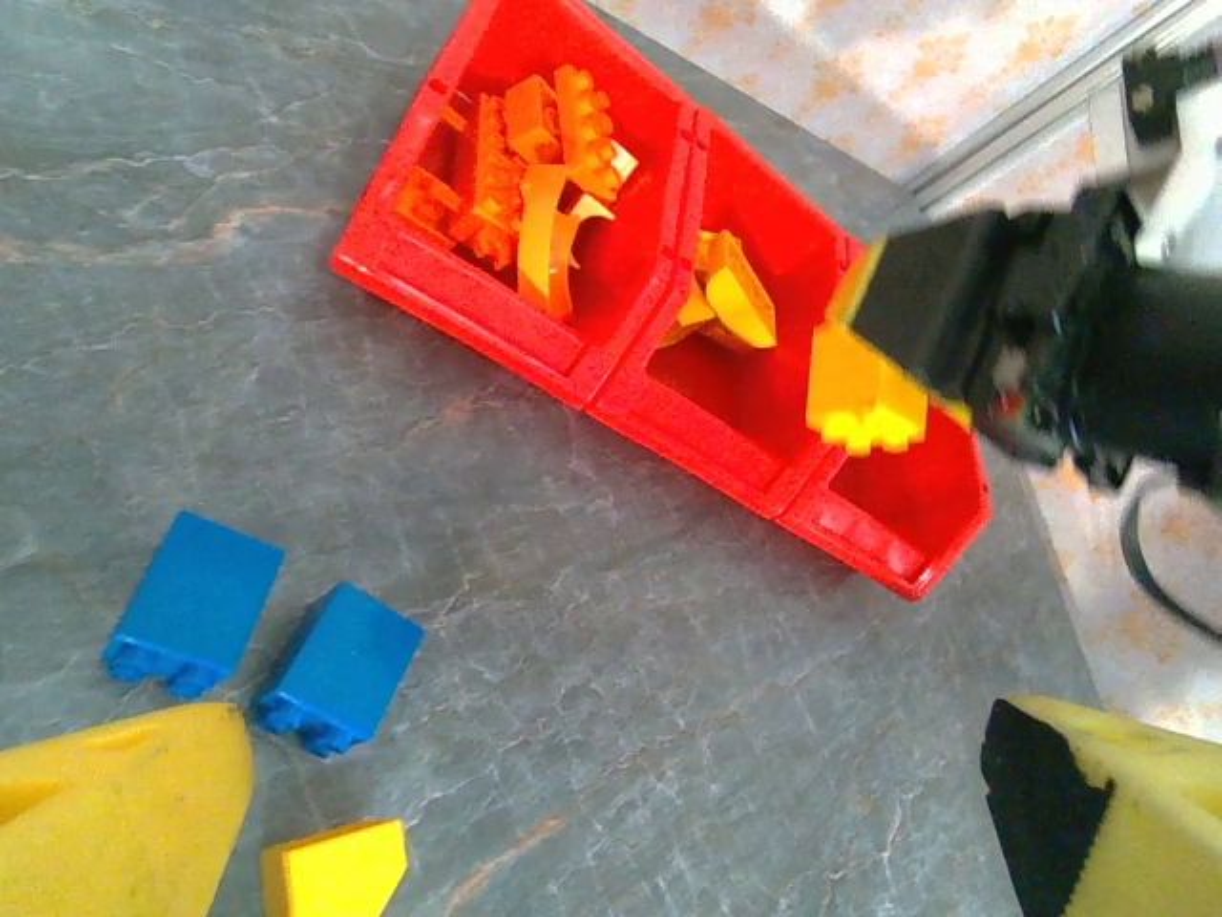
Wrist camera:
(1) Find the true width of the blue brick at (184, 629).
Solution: 1.2 inches.
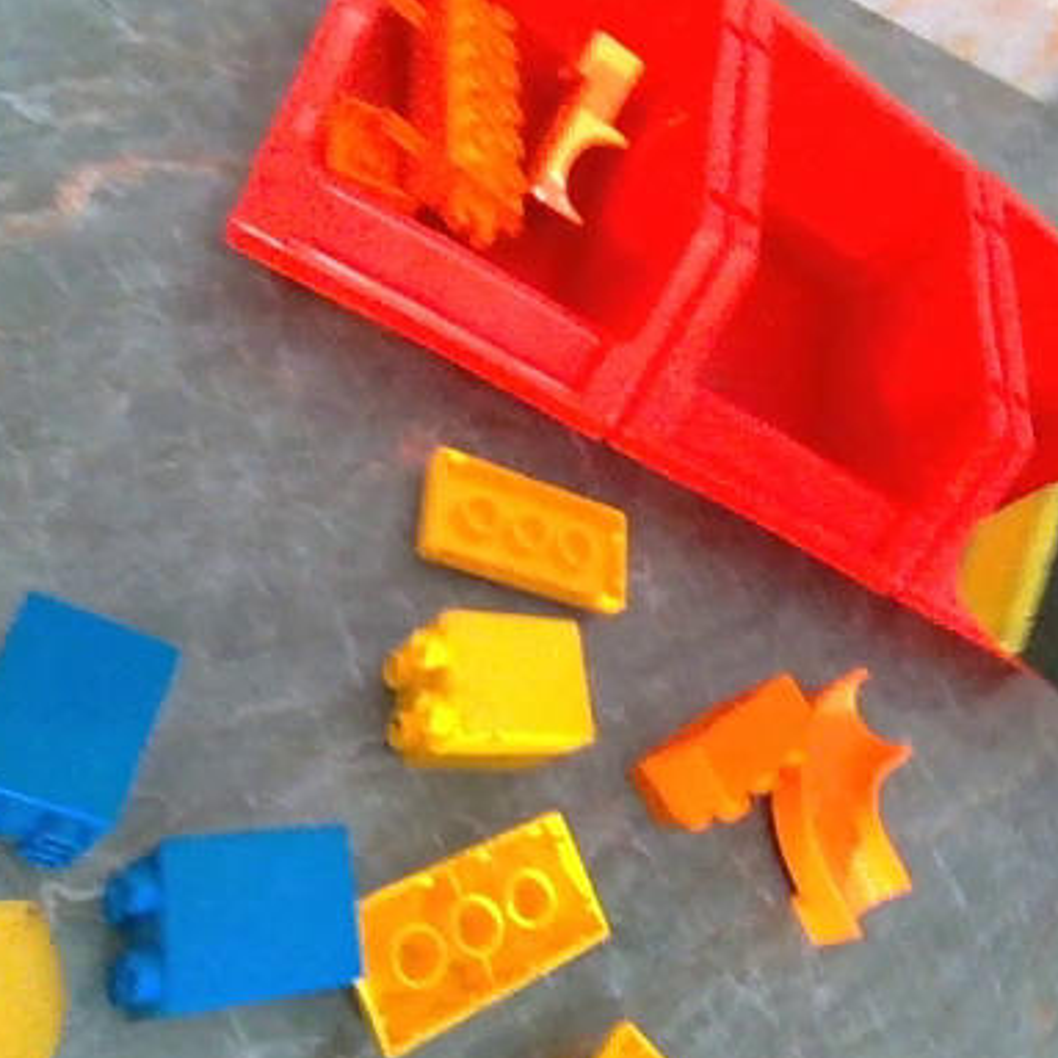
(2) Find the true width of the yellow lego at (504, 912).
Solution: 1.3 inches.
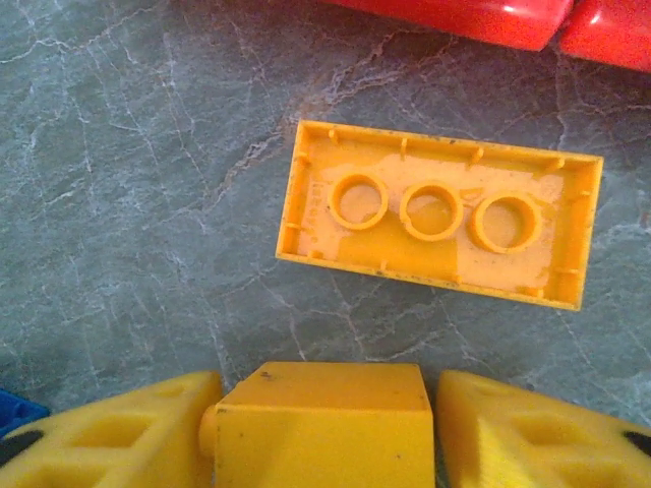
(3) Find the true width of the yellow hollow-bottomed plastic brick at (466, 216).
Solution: 1.2 inches.
